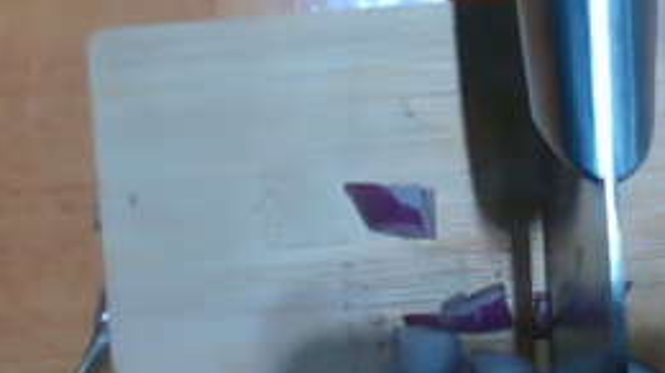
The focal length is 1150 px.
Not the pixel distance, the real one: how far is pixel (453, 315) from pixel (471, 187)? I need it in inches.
Roughly 1.2 inches in a straight line.
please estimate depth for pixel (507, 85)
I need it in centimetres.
Roughly 26.9 centimetres from the viewpoint.
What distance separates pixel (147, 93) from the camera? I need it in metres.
Maybe 0.272 metres.
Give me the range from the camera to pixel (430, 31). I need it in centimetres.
27.0 centimetres from the camera.
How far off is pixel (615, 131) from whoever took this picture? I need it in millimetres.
Approximately 172 millimetres.
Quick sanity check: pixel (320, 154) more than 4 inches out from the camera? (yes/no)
Yes
